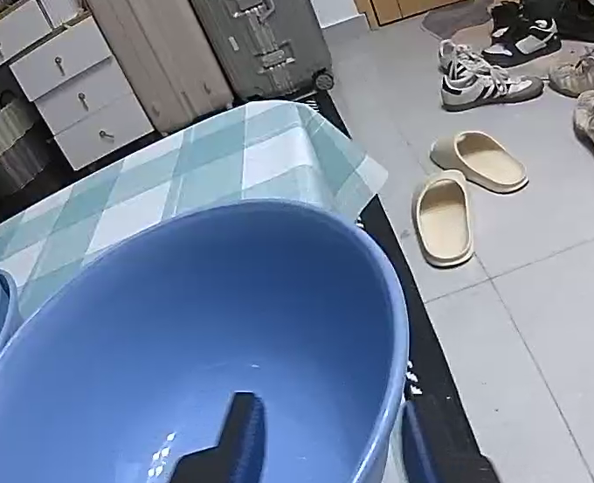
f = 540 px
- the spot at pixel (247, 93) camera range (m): 1.97
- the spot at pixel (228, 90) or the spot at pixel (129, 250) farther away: spot at pixel (228, 90)
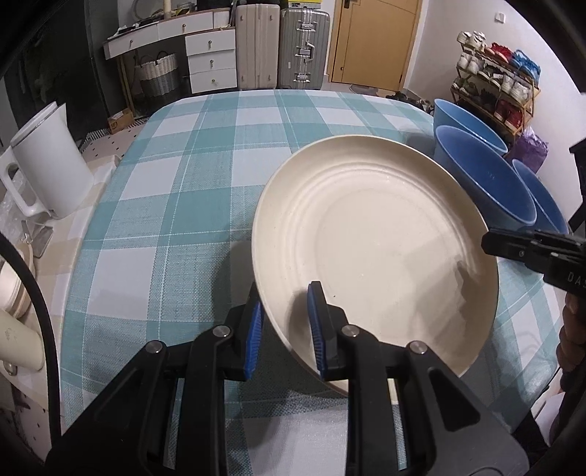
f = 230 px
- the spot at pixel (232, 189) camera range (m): 0.27
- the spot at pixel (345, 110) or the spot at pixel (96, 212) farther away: spot at pixel (345, 110)
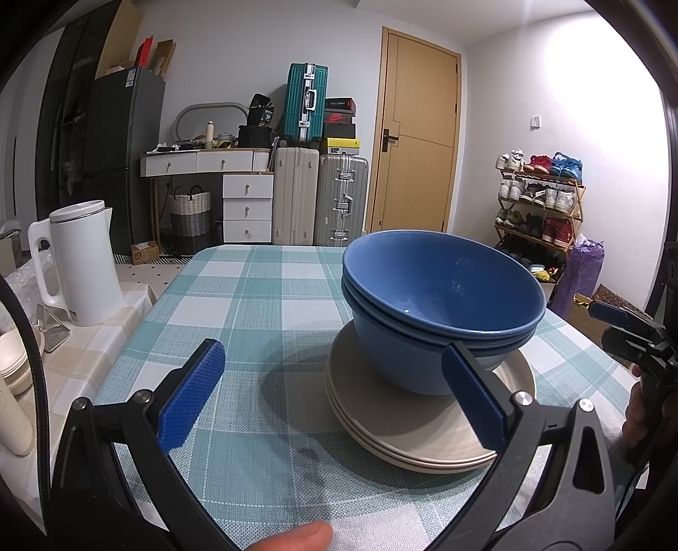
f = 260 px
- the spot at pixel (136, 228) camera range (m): 1.78
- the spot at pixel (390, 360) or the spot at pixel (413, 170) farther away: spot at pixel (413, 170)
